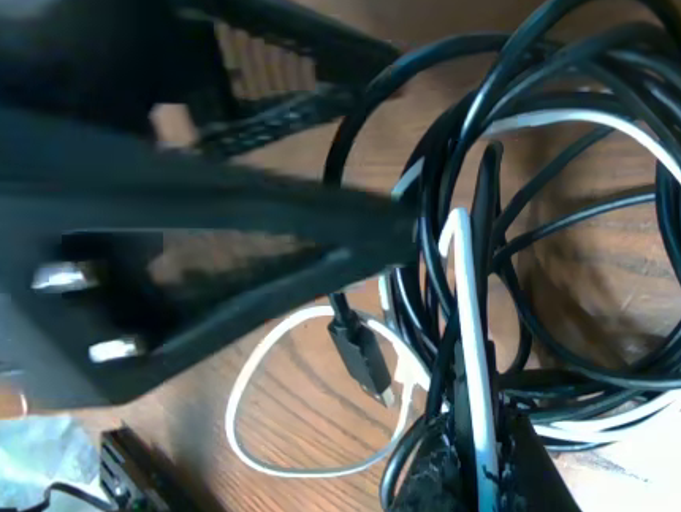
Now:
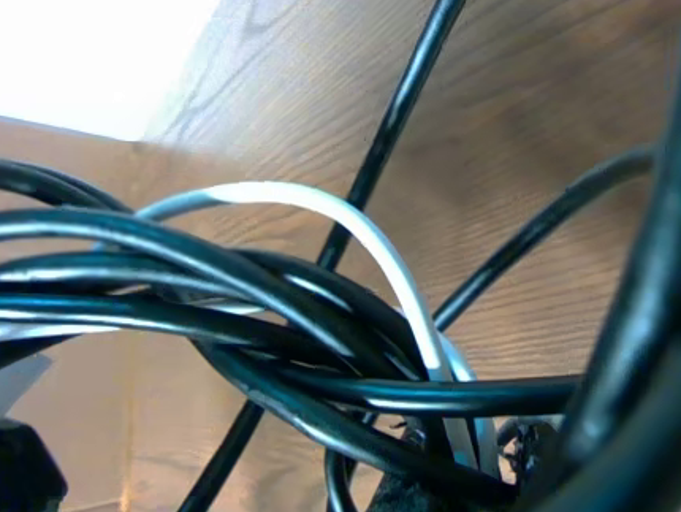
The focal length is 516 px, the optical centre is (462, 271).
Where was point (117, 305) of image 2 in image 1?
moved
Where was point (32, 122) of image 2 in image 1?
out of view
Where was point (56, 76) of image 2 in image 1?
out of view
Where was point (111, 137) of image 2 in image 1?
out of view
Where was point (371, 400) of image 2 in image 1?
moved
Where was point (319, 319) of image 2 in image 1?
moved
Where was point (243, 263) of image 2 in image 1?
moved
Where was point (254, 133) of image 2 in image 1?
out of view
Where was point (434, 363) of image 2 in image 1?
moved
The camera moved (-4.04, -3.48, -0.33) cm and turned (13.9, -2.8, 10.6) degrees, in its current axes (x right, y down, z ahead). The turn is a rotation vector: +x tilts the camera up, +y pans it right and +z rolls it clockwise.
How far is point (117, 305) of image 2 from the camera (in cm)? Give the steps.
Same point in image 1: it moved, so can't triangulate
Depth ≈ 8.8 cm
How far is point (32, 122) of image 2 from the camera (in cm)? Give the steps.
Same point in image 1: out of view, so can't triangulate
Depth ≈ 82.0 cm
